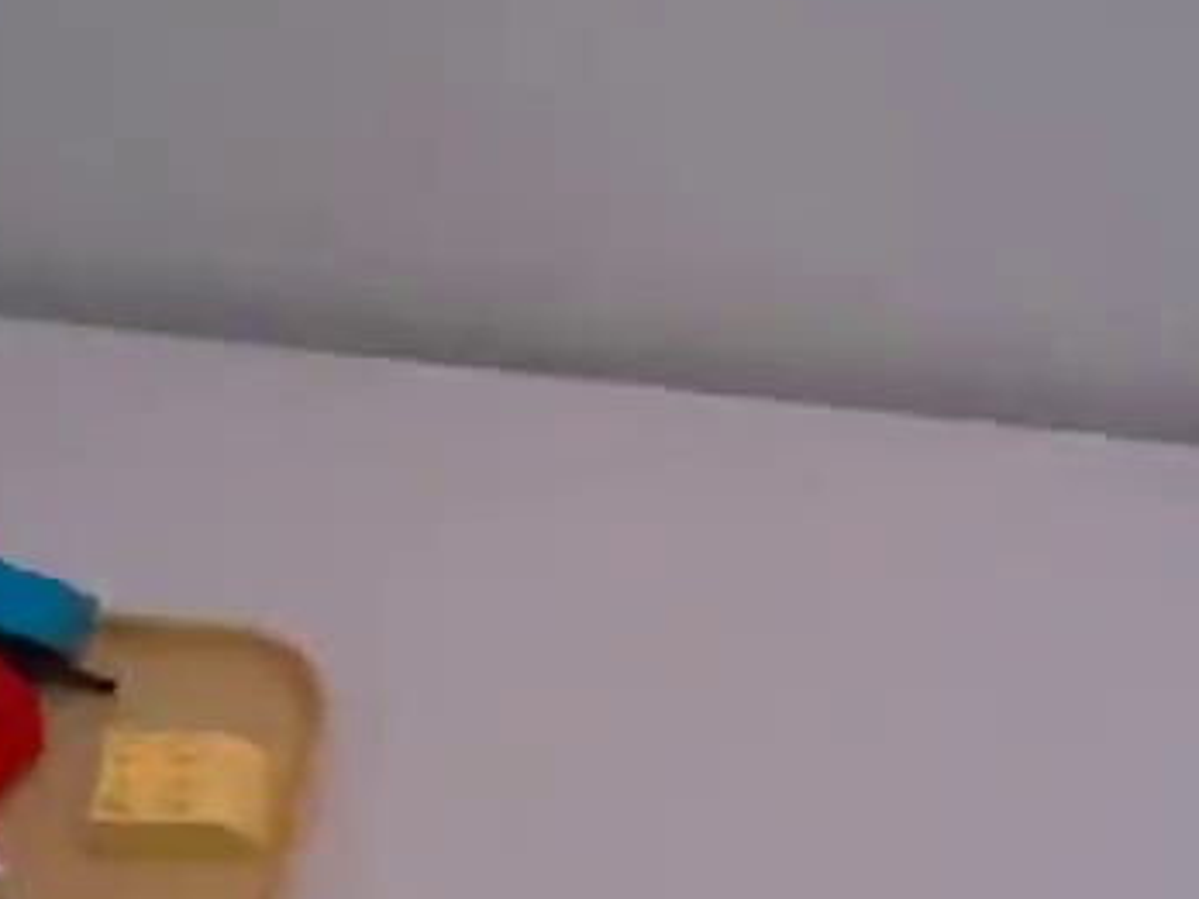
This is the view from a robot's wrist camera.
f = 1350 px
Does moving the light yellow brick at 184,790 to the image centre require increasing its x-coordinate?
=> Yes.
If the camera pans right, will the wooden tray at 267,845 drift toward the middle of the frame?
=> No.
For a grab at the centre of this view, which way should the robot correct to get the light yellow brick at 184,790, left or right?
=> Left.
